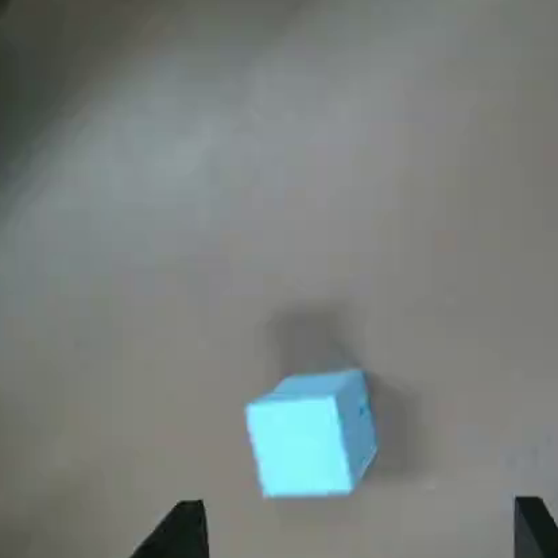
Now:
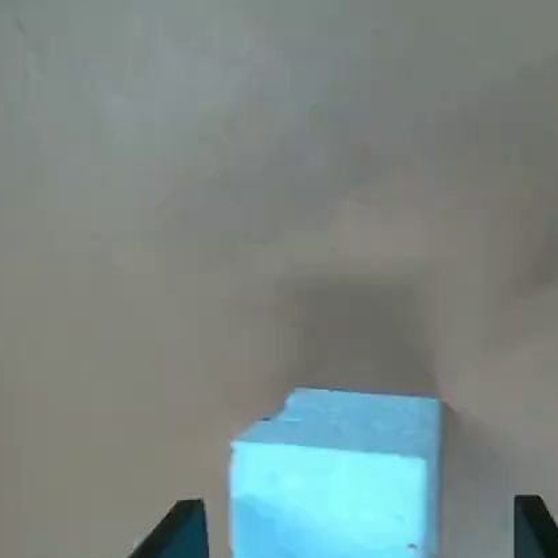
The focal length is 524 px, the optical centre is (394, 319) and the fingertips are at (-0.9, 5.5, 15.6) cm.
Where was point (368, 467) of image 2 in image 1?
[311, 405]
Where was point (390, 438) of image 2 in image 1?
[323, 389]
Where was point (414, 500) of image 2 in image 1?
[336, 417]
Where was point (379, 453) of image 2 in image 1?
[315, 397]
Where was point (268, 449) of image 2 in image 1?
[264, 406]
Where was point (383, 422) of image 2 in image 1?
[325, 384]
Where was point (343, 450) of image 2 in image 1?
[300, 400]
